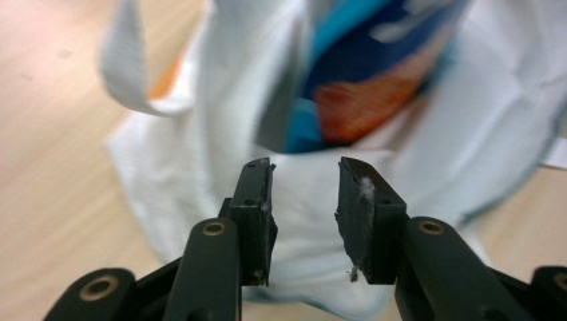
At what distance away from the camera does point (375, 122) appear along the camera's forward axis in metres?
0.152

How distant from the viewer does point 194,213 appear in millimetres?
172

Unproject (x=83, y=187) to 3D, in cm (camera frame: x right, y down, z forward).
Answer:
(-13.3, 1.8, 19.1)

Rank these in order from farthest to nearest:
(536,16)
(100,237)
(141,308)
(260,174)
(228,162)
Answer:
1. (536,16)
2. (100,237)
3. (228,162)
4. (260,174)
5. (141,308)

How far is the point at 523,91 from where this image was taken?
200mm

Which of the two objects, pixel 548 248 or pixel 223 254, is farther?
pixel 548 248

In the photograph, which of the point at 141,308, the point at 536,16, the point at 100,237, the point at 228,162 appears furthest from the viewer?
the point at 536,16

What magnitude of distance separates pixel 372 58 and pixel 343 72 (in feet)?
0.039

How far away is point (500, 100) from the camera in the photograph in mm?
184

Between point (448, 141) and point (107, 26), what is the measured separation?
0.915 feet

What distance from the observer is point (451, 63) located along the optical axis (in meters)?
0.168

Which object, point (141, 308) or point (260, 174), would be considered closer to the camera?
point (141, 308)

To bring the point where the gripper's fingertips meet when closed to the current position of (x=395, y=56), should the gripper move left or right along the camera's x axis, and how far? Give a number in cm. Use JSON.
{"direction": "right", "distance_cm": 3.4}

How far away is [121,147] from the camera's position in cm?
20.1

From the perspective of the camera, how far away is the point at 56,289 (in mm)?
167

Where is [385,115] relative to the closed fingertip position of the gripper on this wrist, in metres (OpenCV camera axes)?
(0.044, -0.031, 0.039)

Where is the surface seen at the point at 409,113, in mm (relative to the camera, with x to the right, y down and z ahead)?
(71, -27, 163)

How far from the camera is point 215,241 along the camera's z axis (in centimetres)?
6.6

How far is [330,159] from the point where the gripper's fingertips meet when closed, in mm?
38

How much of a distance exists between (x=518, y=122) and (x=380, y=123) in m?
0.111

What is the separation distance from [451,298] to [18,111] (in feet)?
0.926

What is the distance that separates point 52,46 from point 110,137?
0.347 ft

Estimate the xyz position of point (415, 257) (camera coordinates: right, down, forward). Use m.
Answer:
(0.029, 0.021, 0.063)

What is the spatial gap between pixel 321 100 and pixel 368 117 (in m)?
0.032

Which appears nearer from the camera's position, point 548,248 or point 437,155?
point 437,155

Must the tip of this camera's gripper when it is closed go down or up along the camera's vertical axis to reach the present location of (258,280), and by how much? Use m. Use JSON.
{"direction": "down", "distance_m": 0.024}

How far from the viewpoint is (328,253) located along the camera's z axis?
0.159 m
